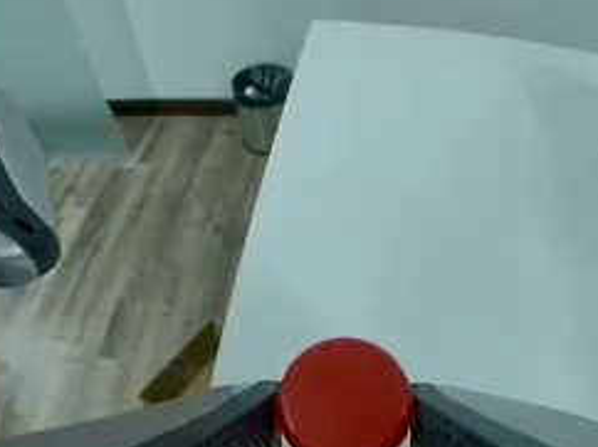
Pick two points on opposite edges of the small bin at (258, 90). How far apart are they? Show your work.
Real size ≈ 32.0 cm
Edges: (244, 141), (267, 65)
Size in the image = √((267 − 244)² + (141 − 65)²) = 79 px
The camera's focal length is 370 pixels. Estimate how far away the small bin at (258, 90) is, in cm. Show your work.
Distance from the camera = focal length × real size ÷ size in the image = 370 × 32.0 ÷ 79 = 149.9 cm
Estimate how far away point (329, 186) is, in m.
0.428
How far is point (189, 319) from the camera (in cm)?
106.8
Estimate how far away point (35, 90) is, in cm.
122.0
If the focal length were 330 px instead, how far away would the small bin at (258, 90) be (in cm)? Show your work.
Distance from the camera = focal length × real size ÷ size in the image = 330 × 32.0 ÷ 79 = 133.7 cm
